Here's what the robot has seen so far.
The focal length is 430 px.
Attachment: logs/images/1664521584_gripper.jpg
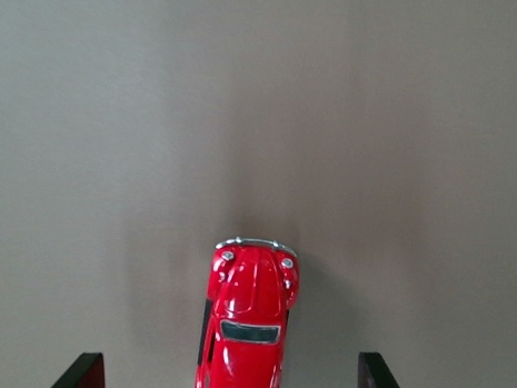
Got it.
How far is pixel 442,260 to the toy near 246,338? 124 millimetres
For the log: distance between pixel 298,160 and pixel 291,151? 6 millimetres
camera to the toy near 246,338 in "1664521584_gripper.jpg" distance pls 199 millimetres
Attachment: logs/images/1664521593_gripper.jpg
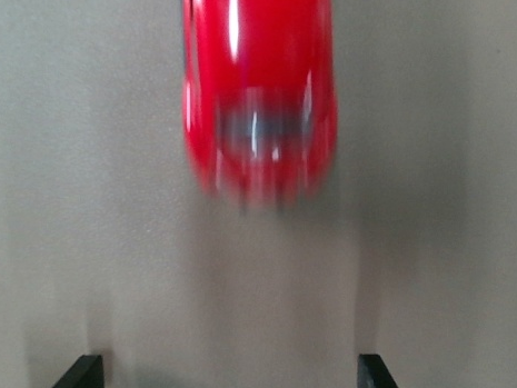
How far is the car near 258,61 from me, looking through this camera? 107 millimetres
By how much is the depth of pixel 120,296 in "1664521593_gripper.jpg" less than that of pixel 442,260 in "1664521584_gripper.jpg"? 103 millimetres
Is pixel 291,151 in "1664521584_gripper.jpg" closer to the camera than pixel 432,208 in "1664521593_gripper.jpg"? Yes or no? no
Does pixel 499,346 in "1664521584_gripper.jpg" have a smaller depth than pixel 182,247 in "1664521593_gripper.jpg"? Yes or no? no
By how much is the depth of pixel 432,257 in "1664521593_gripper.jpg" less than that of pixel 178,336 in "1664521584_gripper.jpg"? 91 millimetres
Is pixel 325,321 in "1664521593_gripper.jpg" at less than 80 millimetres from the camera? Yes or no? no
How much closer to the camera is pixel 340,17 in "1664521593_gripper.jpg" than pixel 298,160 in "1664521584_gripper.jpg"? 93 millimetres
